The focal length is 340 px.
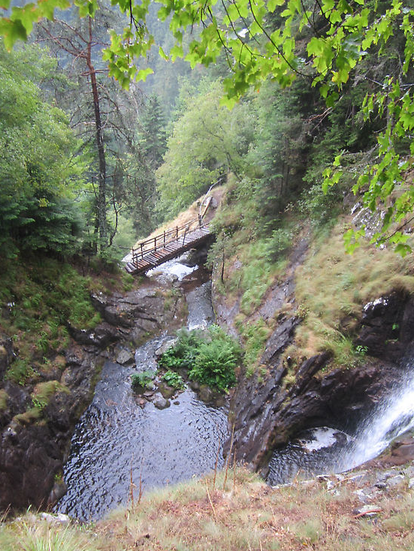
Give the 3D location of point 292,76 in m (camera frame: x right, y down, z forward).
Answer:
(0.60, -1.40, 2.34)

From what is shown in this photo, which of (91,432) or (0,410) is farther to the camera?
(91,432)

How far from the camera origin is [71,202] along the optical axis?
39.6 feet

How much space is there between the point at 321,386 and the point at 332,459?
1.50m

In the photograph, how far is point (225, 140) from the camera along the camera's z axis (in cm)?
1745

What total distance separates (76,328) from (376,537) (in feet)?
33.7

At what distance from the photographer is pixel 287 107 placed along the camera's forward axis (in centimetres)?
1193

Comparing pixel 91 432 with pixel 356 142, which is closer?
pixel 91 432

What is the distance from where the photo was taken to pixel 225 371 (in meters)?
11.0

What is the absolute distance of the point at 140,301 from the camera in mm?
14719

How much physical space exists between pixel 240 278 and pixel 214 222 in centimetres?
565

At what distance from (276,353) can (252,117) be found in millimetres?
13624

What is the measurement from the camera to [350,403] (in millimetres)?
7796

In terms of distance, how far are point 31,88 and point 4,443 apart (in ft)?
28.7

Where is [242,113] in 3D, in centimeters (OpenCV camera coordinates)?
(191, -872, 1798)

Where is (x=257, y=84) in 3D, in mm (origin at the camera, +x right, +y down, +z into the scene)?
(347, -1314, 2289)

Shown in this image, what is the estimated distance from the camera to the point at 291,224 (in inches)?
511

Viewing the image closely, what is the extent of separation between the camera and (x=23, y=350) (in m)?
9.50

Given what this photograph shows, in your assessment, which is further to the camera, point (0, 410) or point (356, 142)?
point (356, 142)

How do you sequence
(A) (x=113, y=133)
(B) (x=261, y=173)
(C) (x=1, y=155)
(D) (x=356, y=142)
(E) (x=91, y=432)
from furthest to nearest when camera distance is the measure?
(B) (x=261, y=173), (A) (x=113, y=133), (D) (x=356, y=142), (E) (x=91, y=432), (C) (x=1, y=155)

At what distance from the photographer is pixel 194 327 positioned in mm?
14289

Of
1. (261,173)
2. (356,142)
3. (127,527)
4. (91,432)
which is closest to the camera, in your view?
(127,527)

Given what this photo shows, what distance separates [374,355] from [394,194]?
14.3 ft
